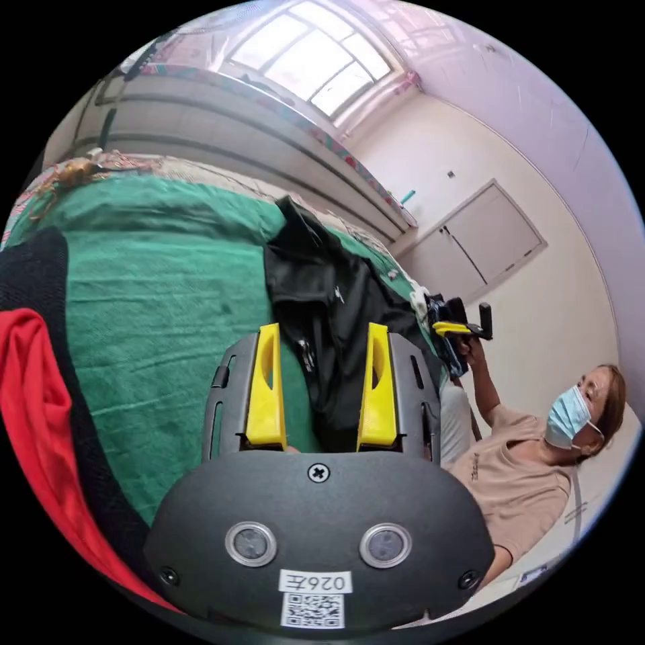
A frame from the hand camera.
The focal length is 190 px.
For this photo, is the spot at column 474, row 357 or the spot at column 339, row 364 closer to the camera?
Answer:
That's the spot at column 339, row 364.
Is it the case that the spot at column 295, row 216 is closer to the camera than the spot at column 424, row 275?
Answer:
yes
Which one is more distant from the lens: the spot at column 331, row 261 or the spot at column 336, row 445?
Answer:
The spot at column 331, row 261 is farther.
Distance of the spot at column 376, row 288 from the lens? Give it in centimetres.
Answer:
Depth: 67.5 cm.
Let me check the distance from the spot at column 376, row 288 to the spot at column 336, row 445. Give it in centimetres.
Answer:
Roughly 55.8 cm.
